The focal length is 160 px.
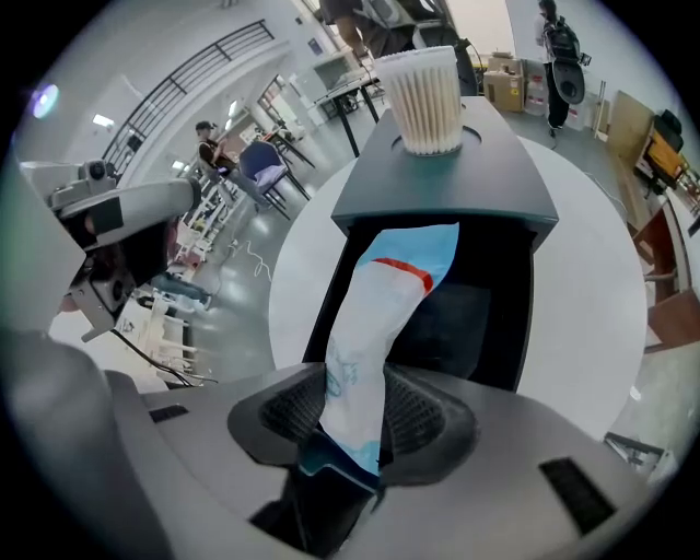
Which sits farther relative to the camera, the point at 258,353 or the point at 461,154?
the point at 258,353

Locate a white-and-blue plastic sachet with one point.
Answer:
[377,317]

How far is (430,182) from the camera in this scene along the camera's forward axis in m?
0.10

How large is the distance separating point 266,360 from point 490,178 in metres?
1.49

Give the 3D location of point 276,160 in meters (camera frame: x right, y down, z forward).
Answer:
(-0.831, -1.294, 1.418)

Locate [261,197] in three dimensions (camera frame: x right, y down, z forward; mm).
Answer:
(-1403, -1290, 2150)

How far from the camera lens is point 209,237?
127.10 inches

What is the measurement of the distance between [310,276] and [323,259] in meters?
0.03

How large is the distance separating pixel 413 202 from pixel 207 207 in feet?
17.98

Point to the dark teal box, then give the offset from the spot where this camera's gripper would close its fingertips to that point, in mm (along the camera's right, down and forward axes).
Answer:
(487,185), offset (93, -116, -25)

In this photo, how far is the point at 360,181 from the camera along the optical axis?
13.2 centimetres

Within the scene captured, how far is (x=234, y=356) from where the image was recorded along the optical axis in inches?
53.61

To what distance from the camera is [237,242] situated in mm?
2352

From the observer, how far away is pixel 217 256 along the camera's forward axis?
8.880 ft

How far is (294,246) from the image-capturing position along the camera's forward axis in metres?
0.26

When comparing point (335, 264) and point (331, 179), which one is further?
point (331, 179)

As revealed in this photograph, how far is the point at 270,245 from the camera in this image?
1.74 meters

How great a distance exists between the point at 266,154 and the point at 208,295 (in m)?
2.13

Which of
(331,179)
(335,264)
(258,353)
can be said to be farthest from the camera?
(258,353)
